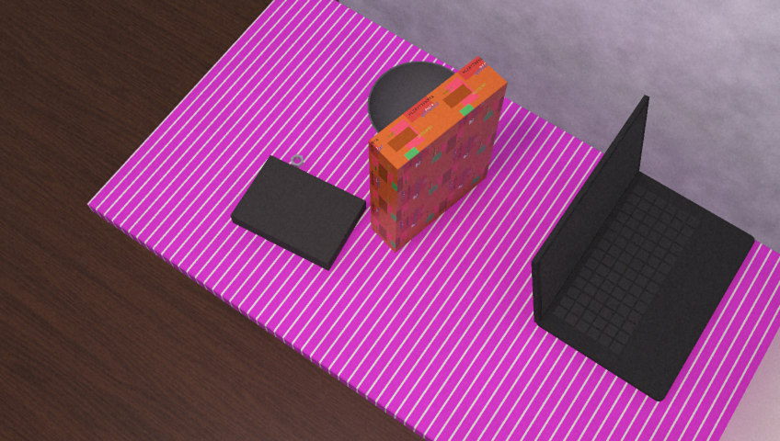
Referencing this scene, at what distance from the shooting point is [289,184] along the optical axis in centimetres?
144.5

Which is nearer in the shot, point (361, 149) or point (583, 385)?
point (583, 385)

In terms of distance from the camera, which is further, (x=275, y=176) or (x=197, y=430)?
(x=197, y=430)

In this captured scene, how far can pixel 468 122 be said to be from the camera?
123.6cm

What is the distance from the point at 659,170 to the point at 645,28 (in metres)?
0.357

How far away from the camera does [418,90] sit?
5.047 feet

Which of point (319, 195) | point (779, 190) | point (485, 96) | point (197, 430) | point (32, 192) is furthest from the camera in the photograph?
point (32, 192)

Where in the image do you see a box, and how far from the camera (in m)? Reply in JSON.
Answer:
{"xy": [434, 152], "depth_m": 1.227}

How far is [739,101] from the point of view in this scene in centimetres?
142.2

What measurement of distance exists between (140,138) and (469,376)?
128.4 centimetres

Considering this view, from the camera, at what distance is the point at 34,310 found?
2.117m

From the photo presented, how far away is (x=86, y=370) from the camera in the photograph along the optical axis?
2.060m

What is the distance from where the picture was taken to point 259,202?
143.1cm

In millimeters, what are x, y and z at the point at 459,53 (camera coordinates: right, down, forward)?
(134, -322, 1785)

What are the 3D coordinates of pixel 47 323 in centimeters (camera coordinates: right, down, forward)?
(-78.0, 23.6, 210.5)

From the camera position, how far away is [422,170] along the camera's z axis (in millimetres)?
1244

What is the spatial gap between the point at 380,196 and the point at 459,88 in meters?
0.192

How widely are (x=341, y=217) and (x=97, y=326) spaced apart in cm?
93.5
